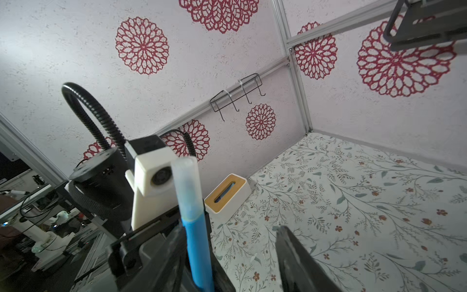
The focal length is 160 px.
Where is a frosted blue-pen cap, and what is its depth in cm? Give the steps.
Position in the image: (185, 171)
Edge pixels: (183, 157), (193, 219)
Span in pixels = √((193 − 183)² + (219 − 157)²) = 63 px
Real span ≈ 3.7 cm
Distance = focal length × real span ÷ span in pixels = 160 × 3.7 ÷ 63 = 9.4 cm
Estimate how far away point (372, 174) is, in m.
0.515
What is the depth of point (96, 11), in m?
0.508
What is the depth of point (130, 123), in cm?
61.7
